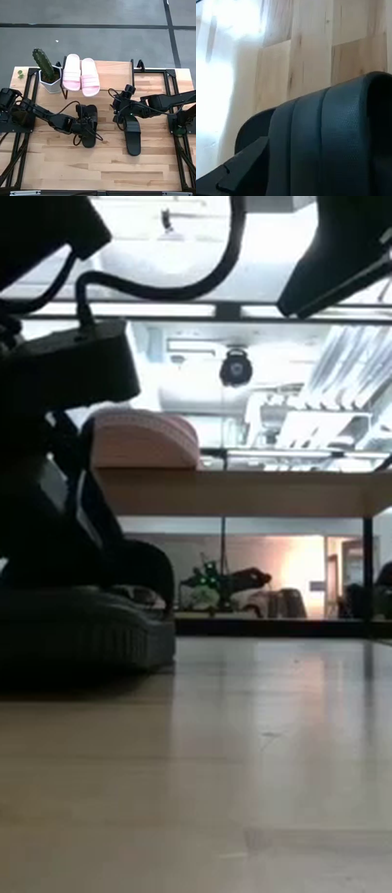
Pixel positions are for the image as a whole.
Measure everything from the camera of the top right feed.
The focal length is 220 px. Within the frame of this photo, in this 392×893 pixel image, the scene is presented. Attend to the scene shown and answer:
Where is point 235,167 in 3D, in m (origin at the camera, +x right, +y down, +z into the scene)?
(-0.019, 0.023, 0.072)

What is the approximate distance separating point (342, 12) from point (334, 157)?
14.4 centimetres

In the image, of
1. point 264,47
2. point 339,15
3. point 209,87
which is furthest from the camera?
point 209,87

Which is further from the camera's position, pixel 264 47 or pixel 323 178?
pixel 264 47

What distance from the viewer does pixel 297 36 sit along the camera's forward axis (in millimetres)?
219

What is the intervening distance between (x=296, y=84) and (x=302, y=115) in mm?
98

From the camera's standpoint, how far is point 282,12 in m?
0.242

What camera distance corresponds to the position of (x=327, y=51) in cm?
19.4

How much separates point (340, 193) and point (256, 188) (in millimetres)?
36

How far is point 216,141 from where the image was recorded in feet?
0.834

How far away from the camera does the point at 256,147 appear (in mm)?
91

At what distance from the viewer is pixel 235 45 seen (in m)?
0.277

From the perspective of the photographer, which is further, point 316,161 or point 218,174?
point 316,161

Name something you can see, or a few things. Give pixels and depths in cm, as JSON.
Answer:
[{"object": "wide strap", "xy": [347, 142], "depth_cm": 9.0}]

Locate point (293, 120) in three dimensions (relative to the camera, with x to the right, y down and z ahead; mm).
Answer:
(0, 11, 113)

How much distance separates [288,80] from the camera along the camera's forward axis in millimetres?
212

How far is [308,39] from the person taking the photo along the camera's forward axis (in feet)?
0.689
